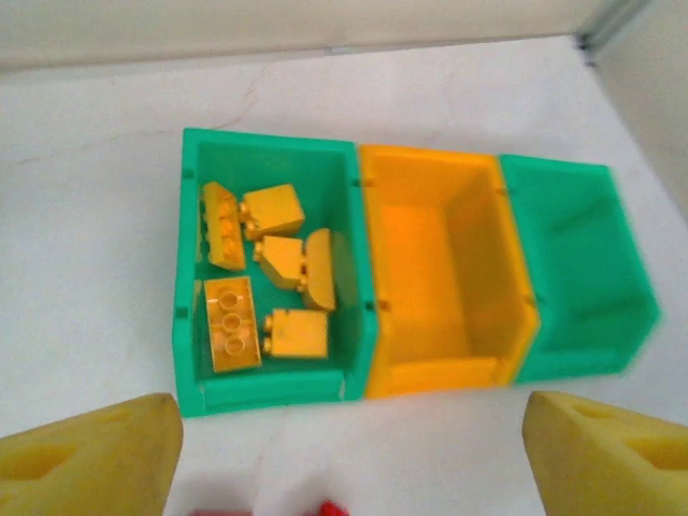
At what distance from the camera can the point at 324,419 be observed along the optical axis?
312 millimetres

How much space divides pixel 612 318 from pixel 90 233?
0.430m

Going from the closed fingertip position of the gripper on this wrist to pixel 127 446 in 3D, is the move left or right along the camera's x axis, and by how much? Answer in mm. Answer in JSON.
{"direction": "left", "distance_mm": 40}

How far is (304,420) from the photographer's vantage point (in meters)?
0.308

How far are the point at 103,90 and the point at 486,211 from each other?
0.334 m

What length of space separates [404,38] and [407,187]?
8.76 inches

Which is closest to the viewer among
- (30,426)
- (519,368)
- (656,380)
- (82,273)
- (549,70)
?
(30,426)

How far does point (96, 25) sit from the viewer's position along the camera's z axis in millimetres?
333

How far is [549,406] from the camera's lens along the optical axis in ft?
0.272

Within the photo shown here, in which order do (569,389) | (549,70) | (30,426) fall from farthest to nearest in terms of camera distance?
(549,70), (569,389), (30,426)

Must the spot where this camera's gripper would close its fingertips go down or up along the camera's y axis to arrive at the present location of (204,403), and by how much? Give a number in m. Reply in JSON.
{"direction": "down", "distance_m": 0.056}

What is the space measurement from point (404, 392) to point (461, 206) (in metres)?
0.170

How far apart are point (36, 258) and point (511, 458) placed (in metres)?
0.392

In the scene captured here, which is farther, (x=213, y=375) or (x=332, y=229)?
(x=332, y=229)

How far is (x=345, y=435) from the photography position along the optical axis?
312mm

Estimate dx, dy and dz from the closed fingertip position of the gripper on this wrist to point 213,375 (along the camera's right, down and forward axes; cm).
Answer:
(-8.7, 4.2, 18.0)

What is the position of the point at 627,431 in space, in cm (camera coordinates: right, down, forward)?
(4.8, 3.0, 7.1)

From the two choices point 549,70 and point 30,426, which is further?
point 549,70

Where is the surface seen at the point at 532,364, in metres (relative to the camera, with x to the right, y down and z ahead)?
(0.145, 0.083, 0.324)

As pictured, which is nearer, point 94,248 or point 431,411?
point 94,248

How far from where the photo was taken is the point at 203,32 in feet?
1.232

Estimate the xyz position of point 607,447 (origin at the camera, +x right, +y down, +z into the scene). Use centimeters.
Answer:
(4.2, 3.0, 6.6)

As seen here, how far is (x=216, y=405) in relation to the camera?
0.865 ft

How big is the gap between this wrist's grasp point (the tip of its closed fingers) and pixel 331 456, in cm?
23.8

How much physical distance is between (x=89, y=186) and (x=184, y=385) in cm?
18.1

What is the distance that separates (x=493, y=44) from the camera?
0.517 m

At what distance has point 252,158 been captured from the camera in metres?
0.298
